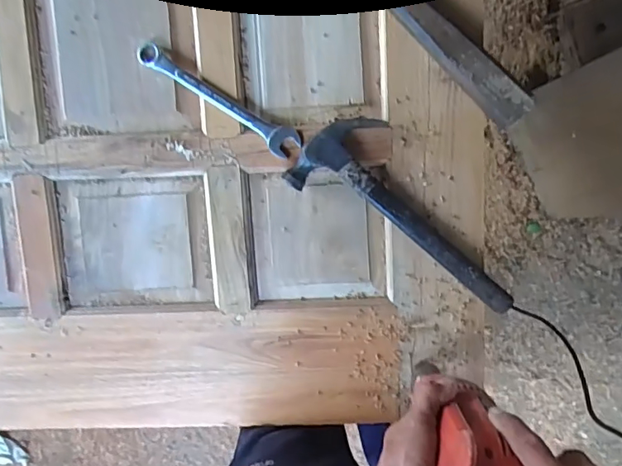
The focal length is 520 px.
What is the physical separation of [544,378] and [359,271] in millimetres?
748

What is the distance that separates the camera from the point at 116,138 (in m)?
0.59

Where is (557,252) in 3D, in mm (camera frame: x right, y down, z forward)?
(532, 42, 1119)

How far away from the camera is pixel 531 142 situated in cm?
101.8

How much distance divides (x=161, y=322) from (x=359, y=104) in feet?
1.12

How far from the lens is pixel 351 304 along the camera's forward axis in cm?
60.3

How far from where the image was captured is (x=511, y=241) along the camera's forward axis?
44.13 inches

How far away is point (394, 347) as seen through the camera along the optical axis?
0.60 metres

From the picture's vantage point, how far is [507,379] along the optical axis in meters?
1.14

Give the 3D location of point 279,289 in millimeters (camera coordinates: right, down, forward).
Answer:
(-37, 67, 612)

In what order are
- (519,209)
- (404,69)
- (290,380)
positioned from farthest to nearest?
(519,209), (290,380), (404,69)

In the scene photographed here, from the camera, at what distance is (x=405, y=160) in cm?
57.7

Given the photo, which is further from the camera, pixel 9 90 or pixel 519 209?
pixel 519 209

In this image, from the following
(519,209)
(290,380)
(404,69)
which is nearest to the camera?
(404,69)

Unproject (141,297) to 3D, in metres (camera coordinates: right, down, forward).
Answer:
(-0.205, 0.078, 0.620)

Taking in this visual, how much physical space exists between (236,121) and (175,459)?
938 mm

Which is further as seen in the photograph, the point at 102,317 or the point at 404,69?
the point at 102,317

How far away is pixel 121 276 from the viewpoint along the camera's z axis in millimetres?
614

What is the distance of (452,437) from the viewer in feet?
1.30

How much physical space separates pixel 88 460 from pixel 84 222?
0.86m

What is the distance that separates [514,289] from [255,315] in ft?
2.39

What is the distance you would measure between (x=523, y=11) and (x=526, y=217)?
427mm
